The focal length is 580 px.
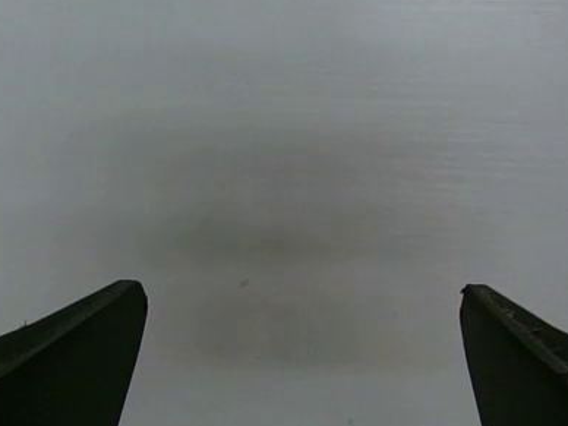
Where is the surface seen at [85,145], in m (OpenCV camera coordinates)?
(-0.092, -0.031, 0.273)

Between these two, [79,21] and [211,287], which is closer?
[79,21]

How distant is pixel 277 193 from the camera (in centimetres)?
27.5

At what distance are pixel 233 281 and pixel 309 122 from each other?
0.091 m

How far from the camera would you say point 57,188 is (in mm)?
282

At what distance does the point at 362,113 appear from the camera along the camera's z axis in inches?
10.14

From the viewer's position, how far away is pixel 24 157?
0.911 feet

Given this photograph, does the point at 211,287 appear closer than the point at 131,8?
No

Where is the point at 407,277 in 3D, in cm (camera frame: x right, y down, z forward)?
(6.2, 3.2, 28.6)

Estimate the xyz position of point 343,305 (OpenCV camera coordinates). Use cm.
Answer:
(3.1, 4.8, 29.5)

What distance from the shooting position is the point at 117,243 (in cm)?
29.1

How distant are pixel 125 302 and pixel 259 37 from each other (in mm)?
148

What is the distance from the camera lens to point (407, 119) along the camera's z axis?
25.7 cm

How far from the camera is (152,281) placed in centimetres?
29.8

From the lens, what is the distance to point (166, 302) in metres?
0.302

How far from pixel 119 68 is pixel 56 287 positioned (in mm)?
121

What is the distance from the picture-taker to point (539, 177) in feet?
0.859

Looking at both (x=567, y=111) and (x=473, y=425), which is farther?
(x=473, y=425)

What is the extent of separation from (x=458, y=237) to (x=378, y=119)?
0.071 meters

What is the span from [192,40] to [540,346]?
0.661ft

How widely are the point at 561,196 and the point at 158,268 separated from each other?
0.657 feet
